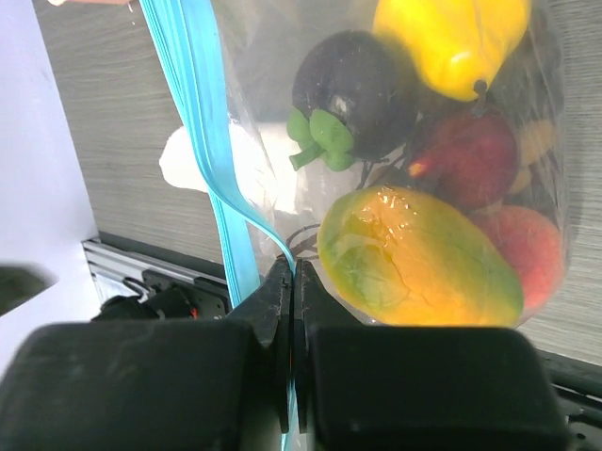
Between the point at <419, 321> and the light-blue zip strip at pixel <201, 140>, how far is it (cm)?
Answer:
11.7 cm.
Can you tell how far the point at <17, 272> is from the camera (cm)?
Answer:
13.8 cm.
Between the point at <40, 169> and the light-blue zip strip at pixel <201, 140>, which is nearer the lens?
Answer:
The light-blue zip strip at pixel <201, 140>.
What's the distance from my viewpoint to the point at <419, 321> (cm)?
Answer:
16.1 cm.
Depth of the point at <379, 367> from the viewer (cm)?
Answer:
3.3 cm.
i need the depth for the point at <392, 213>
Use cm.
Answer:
15.8 cm.
